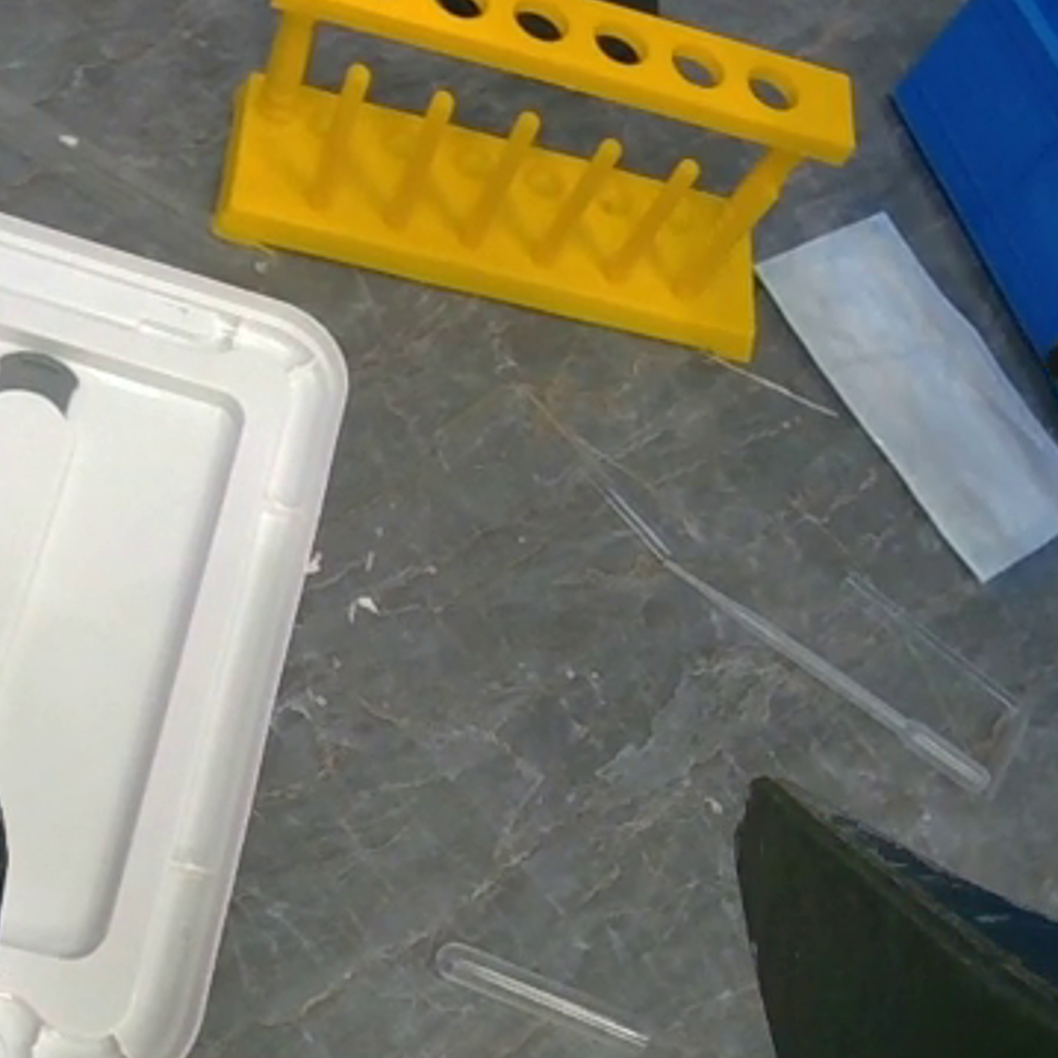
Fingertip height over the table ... 274 millimetres.
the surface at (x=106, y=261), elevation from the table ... 17 millimetres.
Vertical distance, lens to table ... 415 millimetres.
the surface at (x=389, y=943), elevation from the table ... 0 millimetres.
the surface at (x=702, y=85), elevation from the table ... 81 millimetres.
